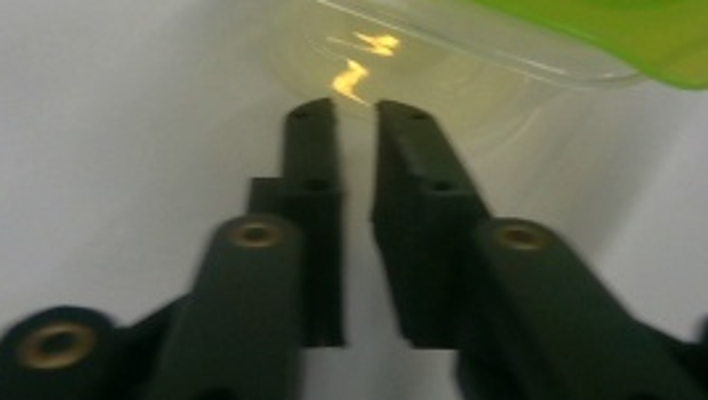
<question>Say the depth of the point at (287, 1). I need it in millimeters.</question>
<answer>It's about 133 millimeters away.</answer>
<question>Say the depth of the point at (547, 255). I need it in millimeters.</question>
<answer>It's about 73 millimeters away.</answer>
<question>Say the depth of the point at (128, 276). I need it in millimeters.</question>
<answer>It's about 107 millimeters away.</answer>
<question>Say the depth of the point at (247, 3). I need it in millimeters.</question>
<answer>It's about 133 millimeters away.</answer>
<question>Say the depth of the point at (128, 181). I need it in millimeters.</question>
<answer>It's about 114 millimeters away.</answer>
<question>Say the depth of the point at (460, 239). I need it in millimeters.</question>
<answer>It's about 80 millimeters away.</answer>
